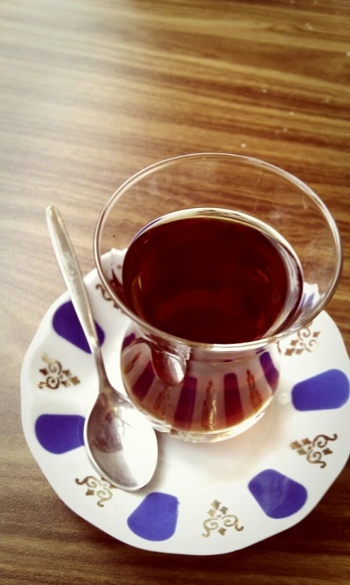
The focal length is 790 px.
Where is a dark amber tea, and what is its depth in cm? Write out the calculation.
Pixel: (211, 276)
Opposite edges: (124, 267), (300, 288)
Span in the image = sqrt((300 - 124)^2 + (288 - 267)^2) = 177 px
Real span: about 5.1 cm
Depth = focal length * real span / span in the image = 790 * 5.1 / 177 = 22.8 cm
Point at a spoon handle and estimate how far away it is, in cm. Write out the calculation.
Pixel: (74, 281)
Opposite edges: (50, 206), (105, 376)
Span in the image = sqrt((105 - 50)^2 + (376 - 206)^2) = 179 px
Real span: about 5.4 cm
Depth = focal length * real span / span in the image = 790 * 5.4 / 179 = 23.8 cm
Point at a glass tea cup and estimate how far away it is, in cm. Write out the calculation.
Pixel: (213, 367)
Opposite edges: (188, 439), (235, 155)
Span in the image = sqrt((235 - 188)^2 + (439 - 155)^2) = 288 px
Real span: about 8.1 cm
Depth = focal length * real span / span in the image = 790 * 8.1 / 288 = 22.2 cm
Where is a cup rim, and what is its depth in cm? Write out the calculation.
Pixel: (214, 345)
Opposite edges: (95, 233), (339, 271)
Span in the image = sqrt((339 - 95)^2 + (271 - 233)^2) = 247 px
Real span: about 6.3 cm
Depth = focal length * real span / span in the image = 790 * 6.3 / 247 = 20.1 cm
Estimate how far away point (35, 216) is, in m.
0.27
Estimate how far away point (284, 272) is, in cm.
22.8
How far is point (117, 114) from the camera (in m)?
0.30
